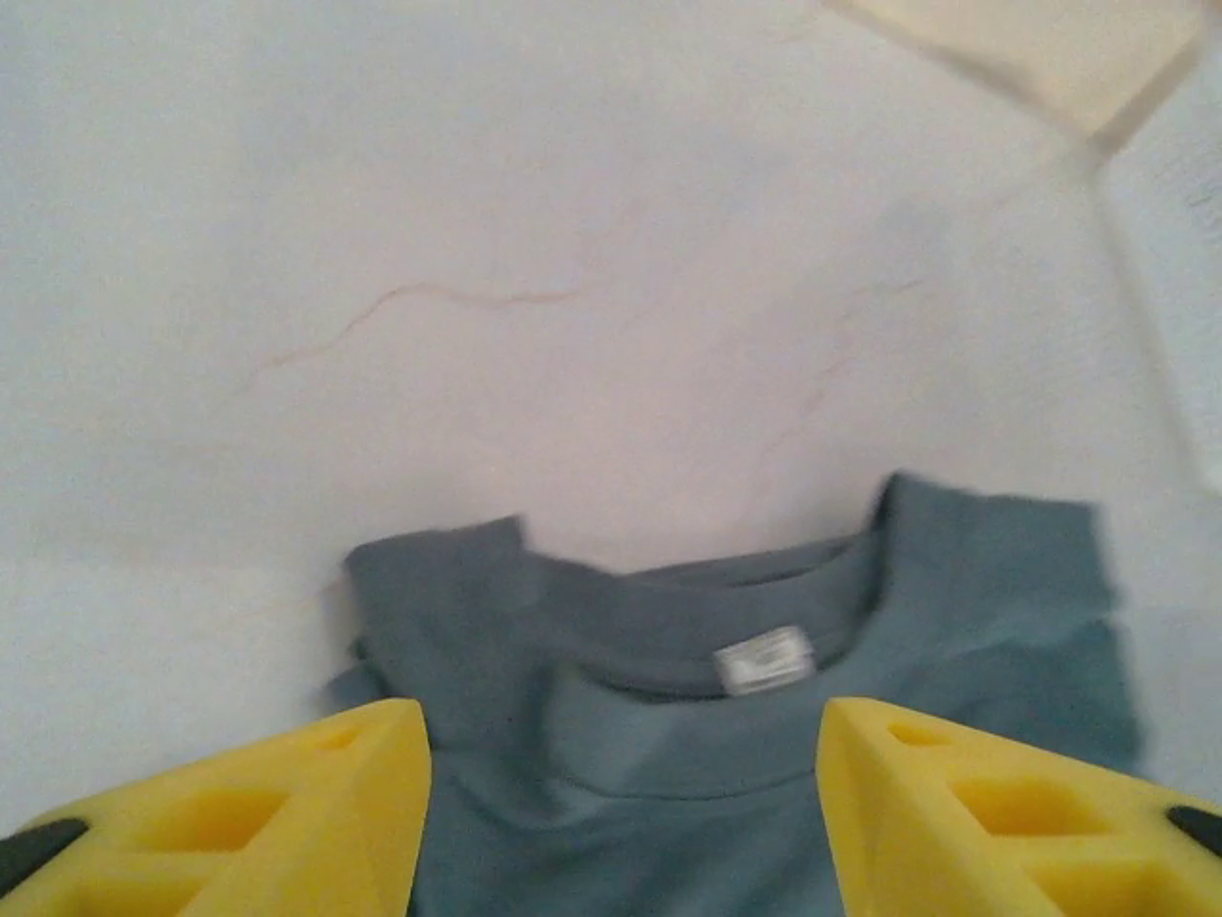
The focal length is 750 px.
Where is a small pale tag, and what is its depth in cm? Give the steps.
Location: (764, 661)
Edge pixels: (757, 637), (774, 687)
Span in the image = sqrt((774 - 757)^2 + (687 - 637)^2) = 53 px
True span: about 1.6 cm
Distance from the camera = focal length * true span / span in the image = 750 * 1.6 / 53 = 22.6 cm
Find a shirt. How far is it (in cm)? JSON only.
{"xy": [650, 763], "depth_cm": 19.6}
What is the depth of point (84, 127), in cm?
22.6
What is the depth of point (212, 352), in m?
0.220
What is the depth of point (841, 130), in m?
0.435
